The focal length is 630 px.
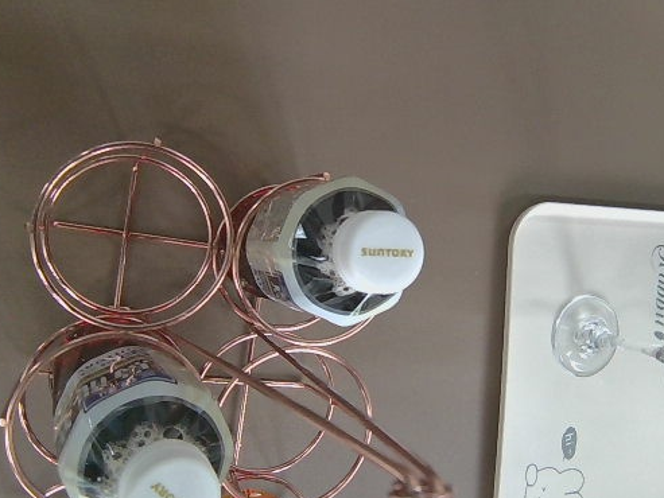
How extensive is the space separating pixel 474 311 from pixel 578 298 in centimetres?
10.0

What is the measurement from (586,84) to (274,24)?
10.40 inches

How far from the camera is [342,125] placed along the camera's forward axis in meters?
0.443

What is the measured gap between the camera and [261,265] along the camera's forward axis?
0.296 m

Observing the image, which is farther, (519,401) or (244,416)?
(519,401)

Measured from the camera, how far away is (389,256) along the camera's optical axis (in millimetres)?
221

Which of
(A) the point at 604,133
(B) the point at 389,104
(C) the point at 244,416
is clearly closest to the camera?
(C) the point at 244,416

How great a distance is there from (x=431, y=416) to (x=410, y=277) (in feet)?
0.919

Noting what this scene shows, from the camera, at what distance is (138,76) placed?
0.397 metres

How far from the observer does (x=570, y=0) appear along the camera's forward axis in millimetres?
504

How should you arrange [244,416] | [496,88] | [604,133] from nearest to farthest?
[244,416] → [496,88] → [604,133]

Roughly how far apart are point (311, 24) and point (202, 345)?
0.228m

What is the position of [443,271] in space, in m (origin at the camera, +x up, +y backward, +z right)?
(-0.017, -0.474, 0.085)

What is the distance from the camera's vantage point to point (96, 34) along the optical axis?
0.389m

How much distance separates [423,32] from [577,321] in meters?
0.264

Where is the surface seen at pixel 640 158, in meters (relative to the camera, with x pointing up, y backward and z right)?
(0.080, -0.535, 0.269)

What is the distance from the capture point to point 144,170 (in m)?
0.401

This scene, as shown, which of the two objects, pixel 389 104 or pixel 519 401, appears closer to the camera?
pixel 389 104

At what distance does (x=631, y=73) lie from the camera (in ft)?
1.733

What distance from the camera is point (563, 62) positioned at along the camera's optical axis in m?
0.504

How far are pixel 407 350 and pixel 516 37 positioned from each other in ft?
0.848

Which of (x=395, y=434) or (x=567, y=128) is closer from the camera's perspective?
(x=395, y=434)

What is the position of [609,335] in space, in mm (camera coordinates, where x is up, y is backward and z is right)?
(-74, -523, 238)
